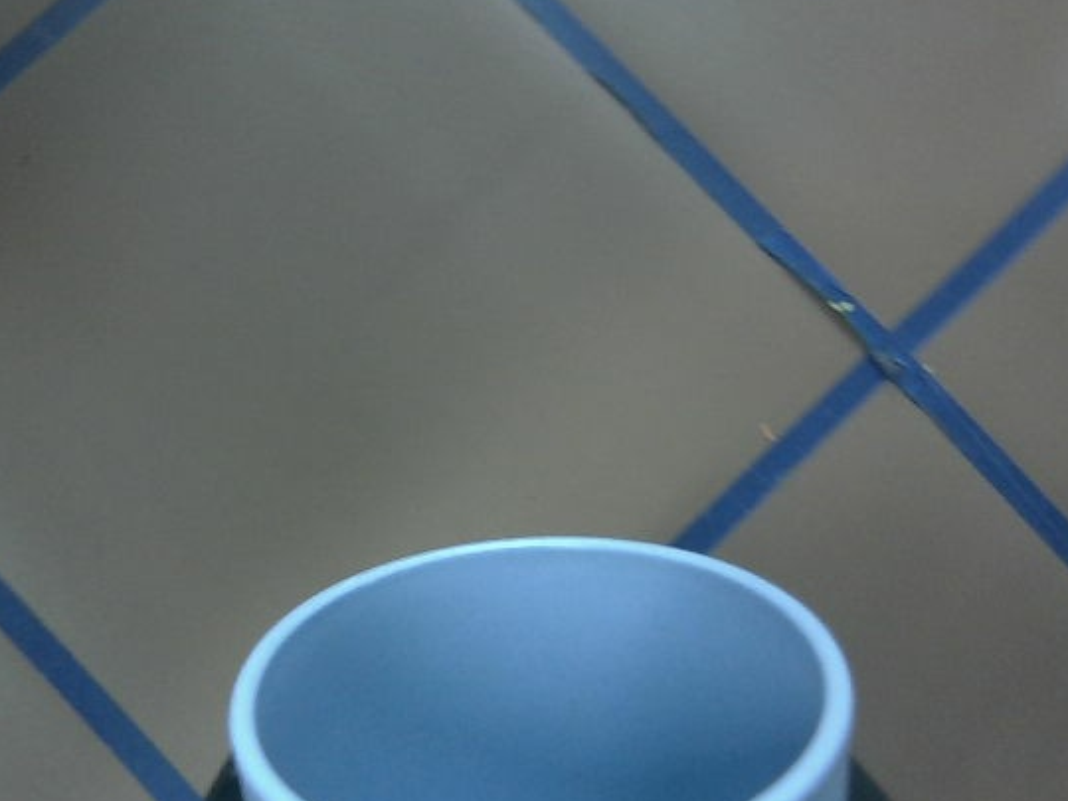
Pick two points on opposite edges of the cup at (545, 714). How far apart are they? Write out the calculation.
True size ≈ 9.7 cm
Endpoints: (230, 714), (851, 714)
Size in pixels = 851 - 230 = 621 px
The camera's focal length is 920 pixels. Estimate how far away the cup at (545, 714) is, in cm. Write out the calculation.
Distance from the camera = focal length * true size / size in pixels = 920 * 9.7 / 621 = 14.4 cm
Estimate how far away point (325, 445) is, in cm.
26.7
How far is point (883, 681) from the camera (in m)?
0.27
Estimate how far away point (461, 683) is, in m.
0.16
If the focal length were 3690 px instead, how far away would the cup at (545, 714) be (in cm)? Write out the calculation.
Distance from the camera = focal length * true size / size in pixels = 3690 * 9.7 / 621 = 57.6 cm
